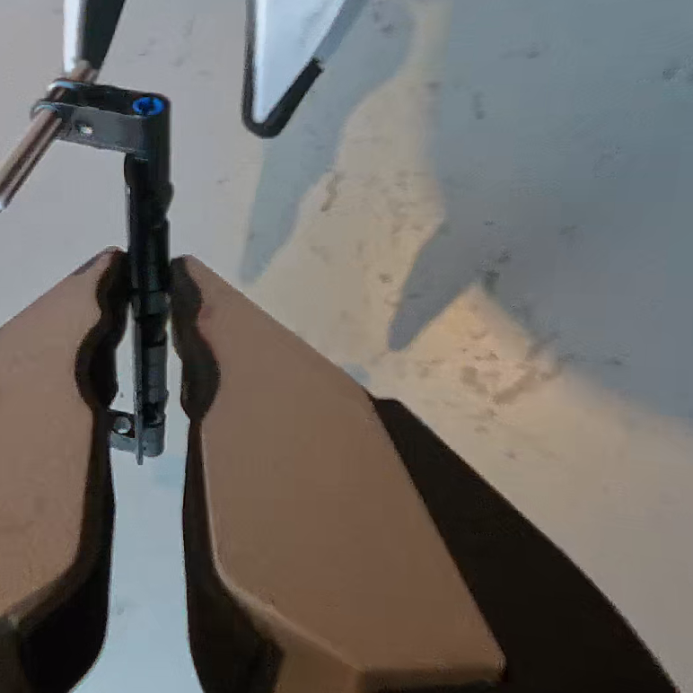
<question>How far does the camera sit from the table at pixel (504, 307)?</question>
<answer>around 20.2 cm</answer>
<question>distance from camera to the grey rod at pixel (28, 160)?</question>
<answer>around 10.6 cm</answer>
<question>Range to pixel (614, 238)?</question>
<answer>around 19.8 cm</answer>
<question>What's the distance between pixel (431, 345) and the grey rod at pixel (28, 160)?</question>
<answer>around 12.4 cm</answer>
